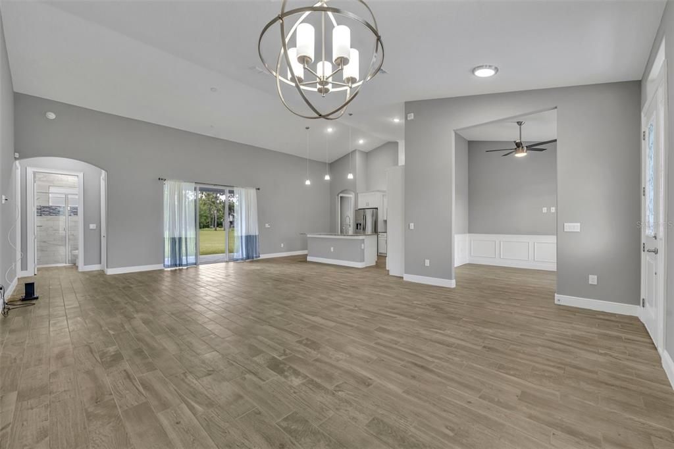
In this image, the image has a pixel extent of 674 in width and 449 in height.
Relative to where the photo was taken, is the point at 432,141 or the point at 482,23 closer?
the point at 482,23

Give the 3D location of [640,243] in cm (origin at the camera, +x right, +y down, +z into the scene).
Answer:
(374, 24, 360)

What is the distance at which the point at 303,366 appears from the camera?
2.30m

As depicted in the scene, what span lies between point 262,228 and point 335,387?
7.48 meters

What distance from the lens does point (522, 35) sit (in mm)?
3066

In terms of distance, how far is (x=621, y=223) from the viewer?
146 inches

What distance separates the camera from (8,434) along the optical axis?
61.5 inches

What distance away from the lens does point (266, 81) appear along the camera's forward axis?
184 inches

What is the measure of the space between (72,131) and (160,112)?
5.33 ft

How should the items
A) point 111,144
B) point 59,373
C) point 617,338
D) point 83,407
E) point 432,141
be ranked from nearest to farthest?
point 83,407, point 59,373, point 617,338, point 432,141, point 111,144

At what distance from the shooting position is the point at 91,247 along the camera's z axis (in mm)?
7008

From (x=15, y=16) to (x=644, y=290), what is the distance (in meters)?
8.14

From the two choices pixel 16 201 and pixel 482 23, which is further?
pixel 16 201

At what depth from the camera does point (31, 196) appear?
629 centimetres

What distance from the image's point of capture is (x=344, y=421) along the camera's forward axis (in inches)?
65.4

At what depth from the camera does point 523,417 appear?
170 cm

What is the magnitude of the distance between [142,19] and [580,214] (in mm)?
5960

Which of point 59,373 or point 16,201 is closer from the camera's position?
point 59,373

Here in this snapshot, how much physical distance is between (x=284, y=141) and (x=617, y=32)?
24.0ft

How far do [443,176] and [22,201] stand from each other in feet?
28.1

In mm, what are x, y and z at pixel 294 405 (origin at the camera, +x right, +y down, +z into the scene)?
(-263, 1118, 1809)

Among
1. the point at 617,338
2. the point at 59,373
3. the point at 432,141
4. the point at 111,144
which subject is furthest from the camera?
the point at 111,144

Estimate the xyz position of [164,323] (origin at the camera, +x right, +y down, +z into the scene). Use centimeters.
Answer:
(-192, 110, 325)
